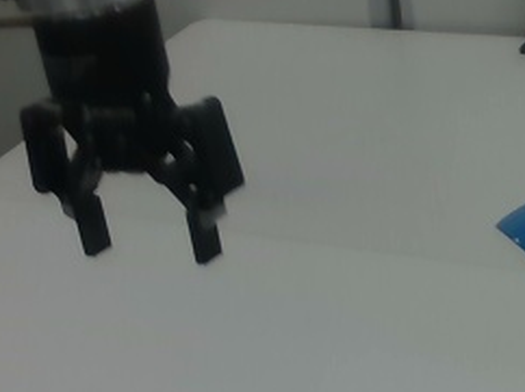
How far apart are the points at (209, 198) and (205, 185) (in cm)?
0.8
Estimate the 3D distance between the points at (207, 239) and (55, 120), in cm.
12.8
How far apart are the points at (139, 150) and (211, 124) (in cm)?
4.9
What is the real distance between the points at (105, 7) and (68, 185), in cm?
13.5
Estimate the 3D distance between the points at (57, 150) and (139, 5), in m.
0.12
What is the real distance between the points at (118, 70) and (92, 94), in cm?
2.1
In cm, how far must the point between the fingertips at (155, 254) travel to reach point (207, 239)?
5.4
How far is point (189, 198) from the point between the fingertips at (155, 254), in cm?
6.9
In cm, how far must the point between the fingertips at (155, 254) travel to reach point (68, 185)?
7.1
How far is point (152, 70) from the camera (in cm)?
78.9
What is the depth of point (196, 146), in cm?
78.7
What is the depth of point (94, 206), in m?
0.87
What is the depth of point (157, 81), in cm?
79.2
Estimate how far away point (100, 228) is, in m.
0.88
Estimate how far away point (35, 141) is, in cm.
84.9
